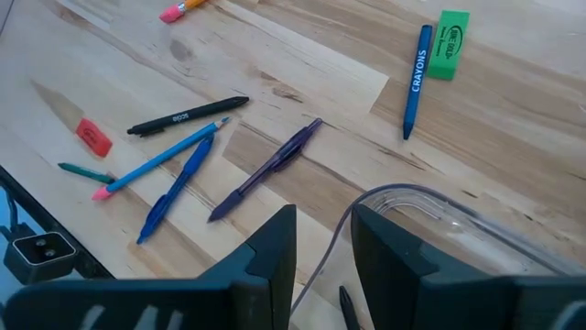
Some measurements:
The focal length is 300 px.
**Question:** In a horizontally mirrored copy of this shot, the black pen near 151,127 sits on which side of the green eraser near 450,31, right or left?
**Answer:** right

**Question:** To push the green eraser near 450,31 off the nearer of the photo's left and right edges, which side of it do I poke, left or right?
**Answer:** left

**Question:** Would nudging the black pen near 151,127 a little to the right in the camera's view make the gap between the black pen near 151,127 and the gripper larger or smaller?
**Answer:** smaller

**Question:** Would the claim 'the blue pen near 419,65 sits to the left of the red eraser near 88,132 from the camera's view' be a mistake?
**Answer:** yes

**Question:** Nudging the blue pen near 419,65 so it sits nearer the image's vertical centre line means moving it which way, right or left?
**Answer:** left

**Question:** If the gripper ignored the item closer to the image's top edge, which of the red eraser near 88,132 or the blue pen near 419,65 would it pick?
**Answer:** the red eraser

